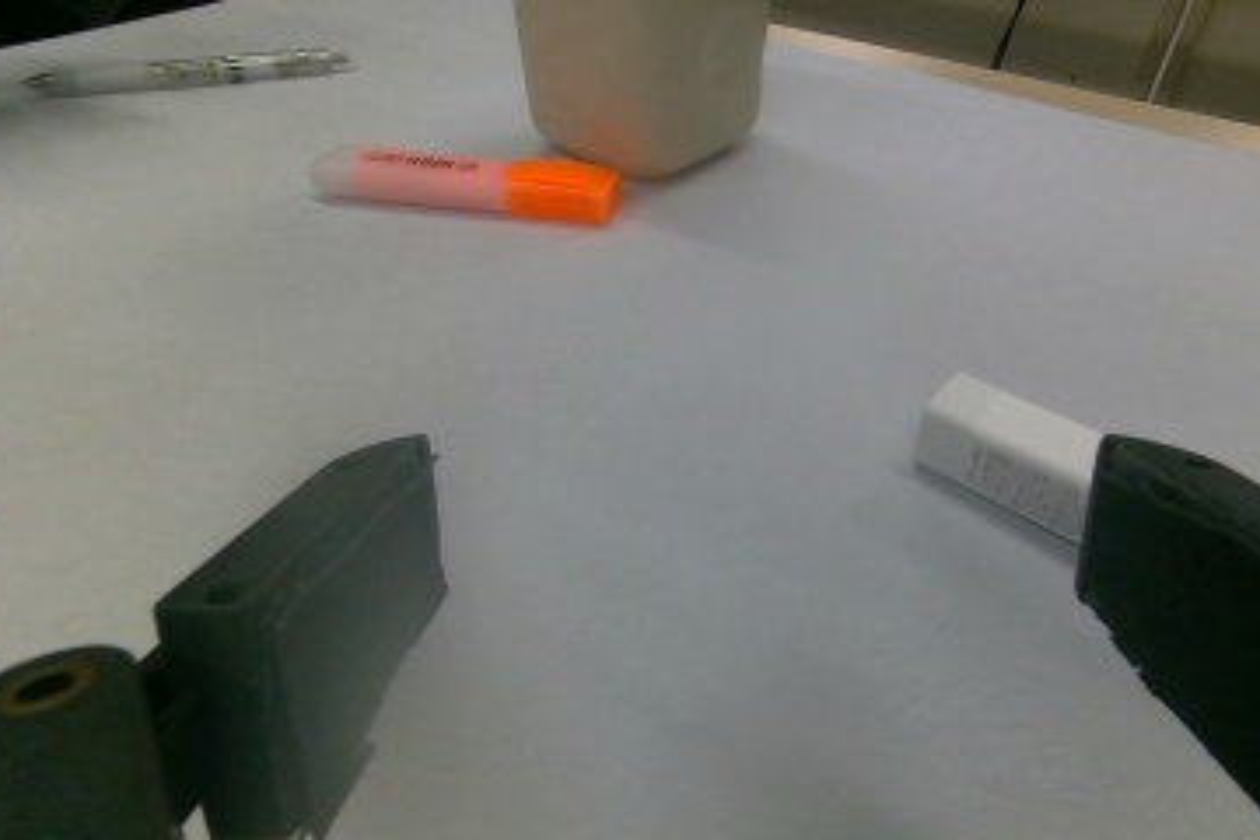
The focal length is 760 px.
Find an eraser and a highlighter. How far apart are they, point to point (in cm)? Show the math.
Eraser: pixel (1009, 453), depth ≈ 17.3 cm
Highlighter: pixel (467, 180), depth ≈ 28.4 cm
Gap across the image ≈ 18.4 cm
Depth gap = 28.4 − 17.3 = 11.1 cm
Distance = √(gap across the image² + depth gap²) = √(18.4² + 11.1²) = 21.5 cm
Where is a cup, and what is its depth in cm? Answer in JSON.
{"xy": [645, 82], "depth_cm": 27.6}
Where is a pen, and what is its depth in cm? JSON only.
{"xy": [180, 71], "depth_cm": 38.0}
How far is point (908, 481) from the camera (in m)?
0.191
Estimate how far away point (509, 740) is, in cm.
14.3
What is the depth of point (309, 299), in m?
0.248
